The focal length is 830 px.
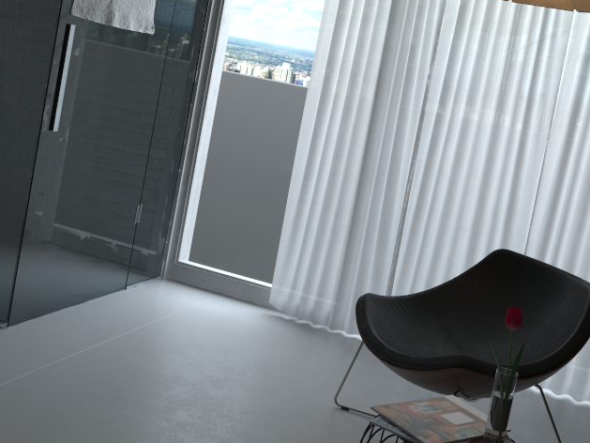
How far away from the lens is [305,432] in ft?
10.1

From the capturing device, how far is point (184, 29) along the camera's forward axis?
13.8ft

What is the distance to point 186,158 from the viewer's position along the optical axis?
4539 millimetres

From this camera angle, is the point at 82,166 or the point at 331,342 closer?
the point at 82,166

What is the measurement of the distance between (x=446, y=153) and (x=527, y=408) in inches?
47.5

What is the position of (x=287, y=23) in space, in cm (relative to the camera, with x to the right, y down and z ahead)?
(-4, -104, 431)

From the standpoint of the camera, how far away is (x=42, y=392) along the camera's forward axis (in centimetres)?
304

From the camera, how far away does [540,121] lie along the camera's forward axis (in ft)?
12.3

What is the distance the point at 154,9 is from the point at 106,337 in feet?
4.96

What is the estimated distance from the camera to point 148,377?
10.9ft

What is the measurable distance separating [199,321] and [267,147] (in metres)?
0.98

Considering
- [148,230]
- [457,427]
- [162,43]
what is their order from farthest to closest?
[148,230]
[162,43]
[457,427]

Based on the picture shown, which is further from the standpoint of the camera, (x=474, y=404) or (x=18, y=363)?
(x=474, y=404)

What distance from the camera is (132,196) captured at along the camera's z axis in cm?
419

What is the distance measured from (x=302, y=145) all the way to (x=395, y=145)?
51cm

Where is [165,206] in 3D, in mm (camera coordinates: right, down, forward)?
(-687, -82, 4506)

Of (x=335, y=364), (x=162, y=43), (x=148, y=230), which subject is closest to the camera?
(x=335, y=364)

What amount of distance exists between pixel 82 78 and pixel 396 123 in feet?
4.87

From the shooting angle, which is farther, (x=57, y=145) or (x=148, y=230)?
(x=148, y=230)

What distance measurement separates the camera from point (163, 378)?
131 inches

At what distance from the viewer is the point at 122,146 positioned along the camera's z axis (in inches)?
157

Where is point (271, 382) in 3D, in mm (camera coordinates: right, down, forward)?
(-91, 645, 3466)

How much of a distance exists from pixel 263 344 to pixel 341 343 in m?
0.42
